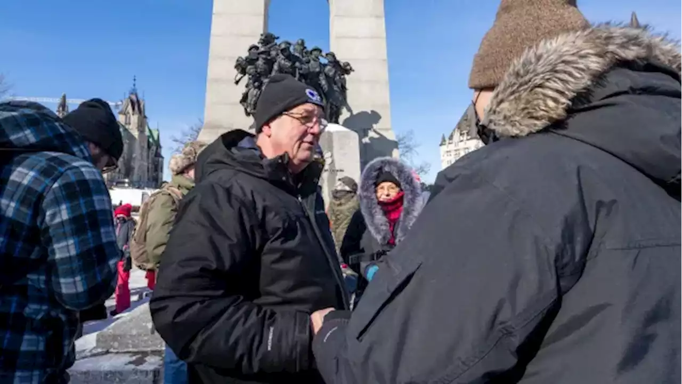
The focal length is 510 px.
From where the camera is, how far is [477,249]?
851mm

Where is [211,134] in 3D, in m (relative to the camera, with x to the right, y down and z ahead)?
(-3.35, -1.48, 13.24)

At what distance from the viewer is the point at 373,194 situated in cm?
407

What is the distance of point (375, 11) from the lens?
1491 centimetres

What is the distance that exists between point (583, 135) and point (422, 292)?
409 millimetres

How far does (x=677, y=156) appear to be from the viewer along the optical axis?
864 millimetres

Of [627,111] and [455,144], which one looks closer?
[627,111]

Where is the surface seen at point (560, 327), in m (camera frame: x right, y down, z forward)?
(0.36, 0.22, 0.84)

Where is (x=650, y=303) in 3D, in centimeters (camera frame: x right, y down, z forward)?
(50, 18, 82)

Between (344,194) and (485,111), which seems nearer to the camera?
(485,111)

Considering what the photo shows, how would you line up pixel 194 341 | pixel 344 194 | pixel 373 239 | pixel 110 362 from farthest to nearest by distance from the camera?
pixel 344 194
pixel 373 239
pixel 110 362
pixel 194 341

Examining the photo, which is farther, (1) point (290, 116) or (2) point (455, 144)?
(2) point (455, 144)

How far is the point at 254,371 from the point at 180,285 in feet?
1.13

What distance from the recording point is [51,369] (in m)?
1.59

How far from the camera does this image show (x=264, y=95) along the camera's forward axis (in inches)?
82.4

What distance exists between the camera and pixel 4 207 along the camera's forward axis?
1507mm

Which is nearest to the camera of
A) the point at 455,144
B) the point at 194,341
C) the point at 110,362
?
the point at 194,341

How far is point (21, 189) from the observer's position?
1.53 m

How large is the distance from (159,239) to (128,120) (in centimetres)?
6829

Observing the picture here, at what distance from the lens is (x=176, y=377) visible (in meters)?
3.01

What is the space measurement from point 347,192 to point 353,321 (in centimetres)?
513

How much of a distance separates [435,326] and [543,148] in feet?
1.25

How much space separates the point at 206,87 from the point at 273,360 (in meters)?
13.3
